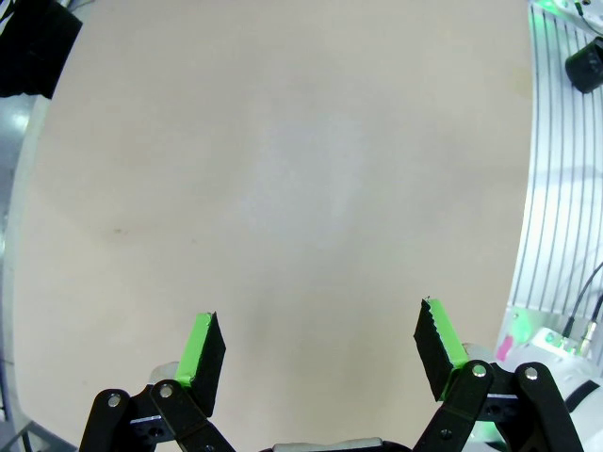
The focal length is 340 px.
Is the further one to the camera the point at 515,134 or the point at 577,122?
the point at 577,122

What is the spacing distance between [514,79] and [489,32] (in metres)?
0.069

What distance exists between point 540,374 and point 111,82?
0.468m

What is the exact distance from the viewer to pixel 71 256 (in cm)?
34.8

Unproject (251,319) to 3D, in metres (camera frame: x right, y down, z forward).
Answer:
(-0.051, 0.090, 0.338)

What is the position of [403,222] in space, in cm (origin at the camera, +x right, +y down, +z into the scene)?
(10.2, -0.8, 33.2)

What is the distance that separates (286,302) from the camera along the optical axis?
13.24 inches

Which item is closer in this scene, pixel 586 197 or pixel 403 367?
pixel 403 367

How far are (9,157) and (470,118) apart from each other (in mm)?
1925

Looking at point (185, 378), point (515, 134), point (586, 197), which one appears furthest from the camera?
point (586, 197)

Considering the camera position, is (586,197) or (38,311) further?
(586,197)

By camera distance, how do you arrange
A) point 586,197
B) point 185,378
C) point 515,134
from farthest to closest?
point 586,197, point 515,134, point 185,378

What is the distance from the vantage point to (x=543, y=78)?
0.478 meters

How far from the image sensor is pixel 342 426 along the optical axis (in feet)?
1.088

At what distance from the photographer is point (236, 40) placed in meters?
0.342

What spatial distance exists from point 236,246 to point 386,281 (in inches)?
6.11

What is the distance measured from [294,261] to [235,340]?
0.104 metres

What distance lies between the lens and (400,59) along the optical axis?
333mm

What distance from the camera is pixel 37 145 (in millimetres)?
355

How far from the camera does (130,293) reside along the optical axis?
13.54 inches

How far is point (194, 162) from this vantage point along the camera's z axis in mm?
342

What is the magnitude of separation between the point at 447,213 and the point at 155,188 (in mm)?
308

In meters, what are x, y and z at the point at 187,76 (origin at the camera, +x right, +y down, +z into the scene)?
(-0.129, -0.174, 0.344)
